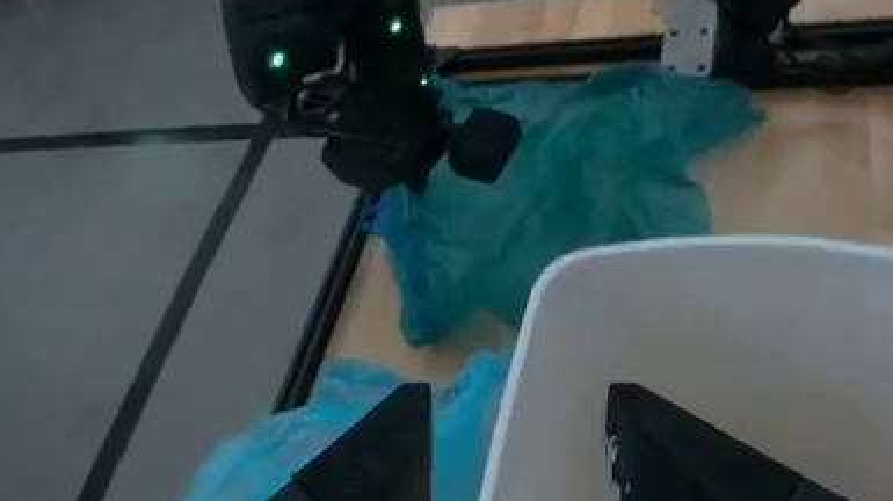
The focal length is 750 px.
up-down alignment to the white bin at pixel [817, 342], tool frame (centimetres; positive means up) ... -8.6
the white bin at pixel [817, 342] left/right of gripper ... right
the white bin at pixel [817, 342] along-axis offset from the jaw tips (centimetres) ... 21.9
